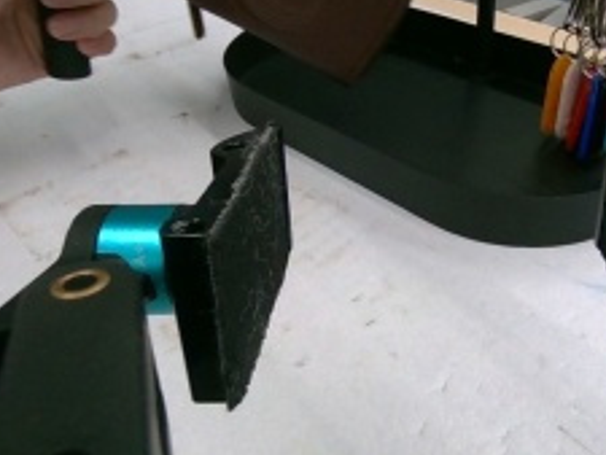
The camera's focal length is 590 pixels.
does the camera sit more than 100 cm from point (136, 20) no
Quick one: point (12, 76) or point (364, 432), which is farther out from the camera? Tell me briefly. Point (12, 76).
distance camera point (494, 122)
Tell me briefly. Maybe 34.4 cm.
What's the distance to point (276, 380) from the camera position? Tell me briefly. Roughly 23.0 cm from the viewpoint.
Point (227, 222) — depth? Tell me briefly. I'd estimate 8.4 cm.
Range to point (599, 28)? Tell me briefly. That's 26.0 cm.
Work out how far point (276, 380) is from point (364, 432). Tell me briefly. The distance is about 4.1 cm.
